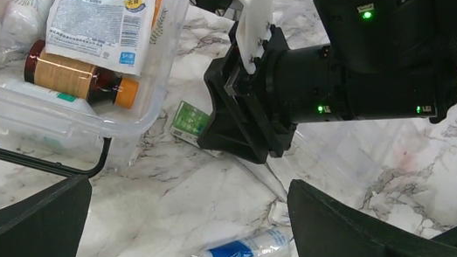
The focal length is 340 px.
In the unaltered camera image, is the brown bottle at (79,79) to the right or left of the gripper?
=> left
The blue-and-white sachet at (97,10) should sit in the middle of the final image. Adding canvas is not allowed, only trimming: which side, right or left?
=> right
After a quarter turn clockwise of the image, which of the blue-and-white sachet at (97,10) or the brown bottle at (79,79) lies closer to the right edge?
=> the blue-and-white sachet
